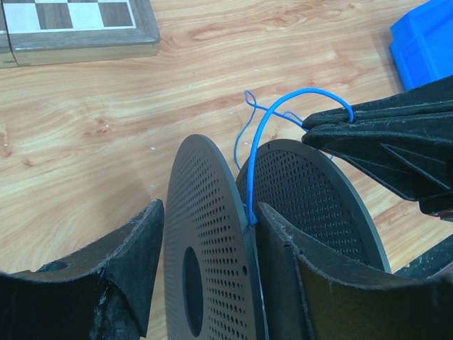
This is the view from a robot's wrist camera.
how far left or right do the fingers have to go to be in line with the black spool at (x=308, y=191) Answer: 6.4 centimeters right
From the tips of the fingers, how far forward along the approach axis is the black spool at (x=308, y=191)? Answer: About 3.5 centimeters
